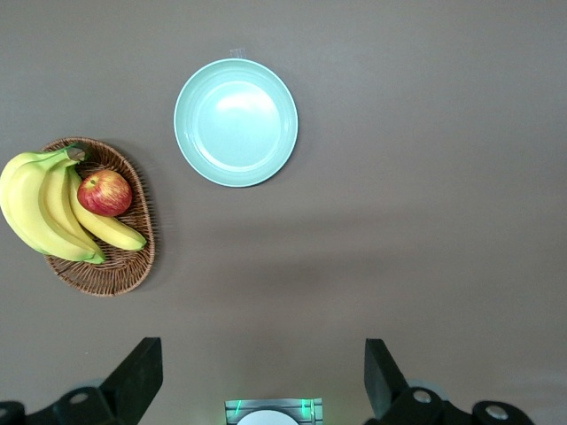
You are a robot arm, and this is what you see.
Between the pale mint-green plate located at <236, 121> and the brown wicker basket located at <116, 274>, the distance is 349 mm.
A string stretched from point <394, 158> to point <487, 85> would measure 179 mm.
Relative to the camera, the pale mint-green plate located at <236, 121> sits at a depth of 559 mm.
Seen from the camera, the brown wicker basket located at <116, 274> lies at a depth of 618 mm.
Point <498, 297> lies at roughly 616 mm from the camera.
